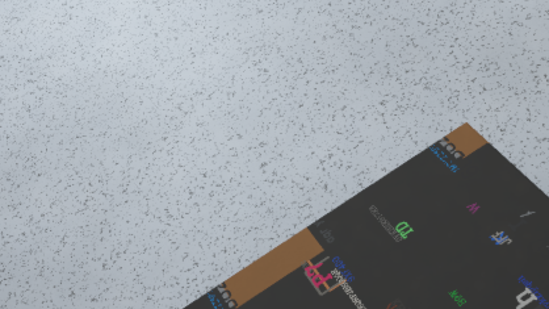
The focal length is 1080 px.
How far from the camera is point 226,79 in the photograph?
0.481 metres

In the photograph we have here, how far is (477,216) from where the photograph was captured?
27.2 cm

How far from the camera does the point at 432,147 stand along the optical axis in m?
0.295

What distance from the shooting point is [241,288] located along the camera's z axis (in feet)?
0.940

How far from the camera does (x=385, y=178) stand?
0.965 ft

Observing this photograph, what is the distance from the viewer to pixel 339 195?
1.326ft
